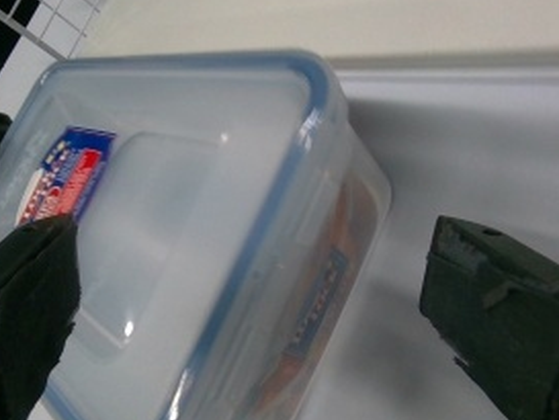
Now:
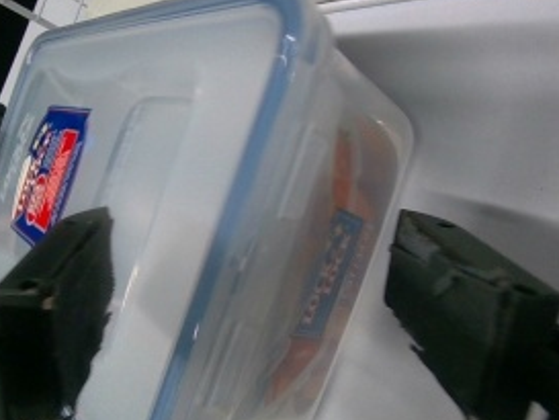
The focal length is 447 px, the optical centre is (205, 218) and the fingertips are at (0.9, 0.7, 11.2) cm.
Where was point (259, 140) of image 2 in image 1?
[283, 182]
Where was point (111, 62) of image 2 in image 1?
[134, 99]
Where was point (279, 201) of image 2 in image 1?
[297, 230]
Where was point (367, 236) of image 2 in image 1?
[349, 274]
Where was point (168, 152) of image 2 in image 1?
[192, 183]
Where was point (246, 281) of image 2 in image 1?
[264, 292]
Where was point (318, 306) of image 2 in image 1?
[306, 329]
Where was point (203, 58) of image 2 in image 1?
[231, 106]
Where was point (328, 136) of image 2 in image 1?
[338, 182]
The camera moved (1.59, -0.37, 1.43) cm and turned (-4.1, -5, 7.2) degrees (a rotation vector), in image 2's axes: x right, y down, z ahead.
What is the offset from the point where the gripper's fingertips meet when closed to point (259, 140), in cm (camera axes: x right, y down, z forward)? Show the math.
In image 1: (283, 182)
Lens distortion: small
With the camera's turn undone = (283, 182) rotated by (4.1, 5, -7.2) degrees = (317, 136)
Disparity in x = 317 - 259 = 58 px
Pixels from centre = 317 - 205 = 112 px
Depth = (focal length * move right - pixels from centre * move ahead) / disparity = (447 * 1.59 - 112 * 1.43) / 58 = (710.73 - 160.16) / 58 = 550.57 / 58 = 9.5 cm
Right of the camera = (x - centre x) * depth / focal length = (259 - 205) * 9.5 / 447 = 1.1 cm
Down from the camera = (y - centre y) * depth / focal length = (140 - 218) * 9.5 / 447 = -1.7 cm
Offset = (right, down, depth) - fingertips = (1.1, -1.7, 9.5) - (0.9, 0.7, 11.2) = (0.2, -2.4, -1.7) cm
Between the fingers? no
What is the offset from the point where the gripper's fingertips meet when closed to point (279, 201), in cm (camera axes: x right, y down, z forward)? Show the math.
In image 1: (297, 230)
Lens distortion: small
With the camera's turn undone = (297, 230) rotated by (4.1, 5, -7.2) degrees = (337, 184)
Disparity in x = 337 - 279 = 58 px
Pixels from centre = 337 - 205 = 132 px
Depth = (focal length * move right - pixels from centre * move ahead) / disparity = (447 * 1.59 - 132 * 1.43) / 58 = (710.73 - 188.76) / 58 = 521.97 / 58 = 9.0 cm
Right of the camera = (x - centre x) * depth / focal length = (279 - 205) * 9.0 / 447 = 1.5 cm
Down from the camera = (y - centre y) * depth / focal length = (201 - 218) * 9.0 / 447 = -0.3 cm
Offset = (right, down, depth) - fingertips = (1.5, -0.3, 9.0) - (0.9, 0.7, 11.2) = (0.6, -1.0, -2.2) cm
Between the fingers? maybe
